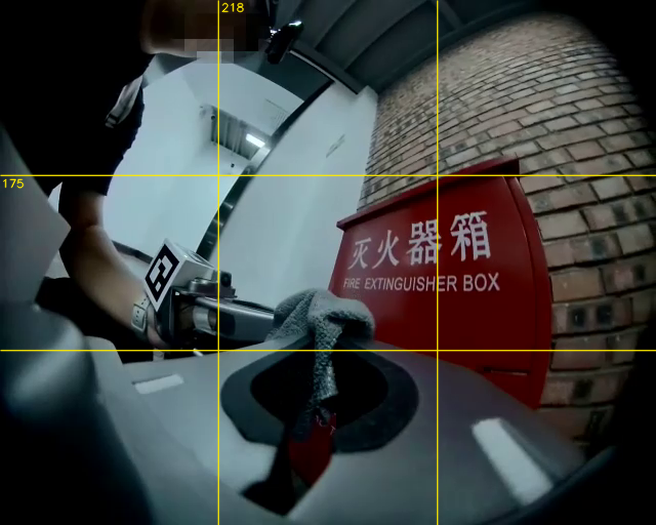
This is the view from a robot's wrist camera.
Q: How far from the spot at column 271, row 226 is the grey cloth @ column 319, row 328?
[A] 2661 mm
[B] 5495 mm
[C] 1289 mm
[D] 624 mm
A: [D] 624 mm
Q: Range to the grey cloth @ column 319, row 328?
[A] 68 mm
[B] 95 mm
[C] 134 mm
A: [B] 95 mm
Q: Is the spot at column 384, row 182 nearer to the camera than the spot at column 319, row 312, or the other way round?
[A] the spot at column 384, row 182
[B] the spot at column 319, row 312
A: [B] the spot at column 319, row 312
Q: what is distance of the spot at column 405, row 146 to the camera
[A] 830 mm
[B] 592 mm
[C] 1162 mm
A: [B] 592 mm
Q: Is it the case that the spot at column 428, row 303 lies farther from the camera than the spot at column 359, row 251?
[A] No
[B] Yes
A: [A] No
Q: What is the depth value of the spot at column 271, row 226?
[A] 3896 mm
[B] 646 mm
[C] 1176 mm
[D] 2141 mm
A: [B] 646 mm
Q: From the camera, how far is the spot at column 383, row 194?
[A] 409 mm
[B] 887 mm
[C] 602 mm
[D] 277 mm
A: [C] 602 mm
